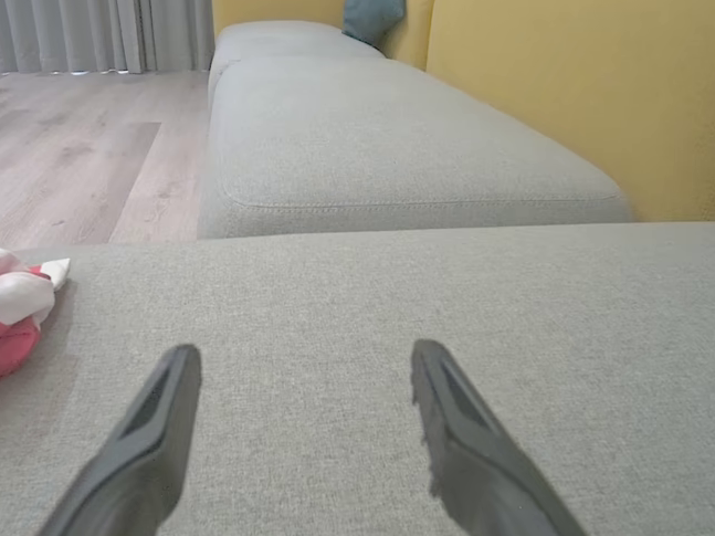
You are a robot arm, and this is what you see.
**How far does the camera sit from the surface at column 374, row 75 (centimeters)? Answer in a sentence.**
The depth of the surface at column 374, row 75 is 130.0 centimeters.

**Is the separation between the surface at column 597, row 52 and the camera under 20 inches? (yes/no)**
no

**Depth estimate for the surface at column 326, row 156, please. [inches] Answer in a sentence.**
The depth of the surface at column 326, row 156 is 28.4 inches.

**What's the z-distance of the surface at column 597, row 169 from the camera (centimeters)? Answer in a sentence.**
The camera sees the surface at column 597, row 169 at a depth of 81.8 centimeters.

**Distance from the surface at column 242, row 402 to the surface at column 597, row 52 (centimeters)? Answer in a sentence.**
The Euclidean distance from the surface at column 597, row 52 to the surface at column 242, row 402 measures 84.4 centimeters.

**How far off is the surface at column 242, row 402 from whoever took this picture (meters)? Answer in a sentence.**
In camera coordinates, the surface at column 242, row 402 has a depth of 0.267 meters.

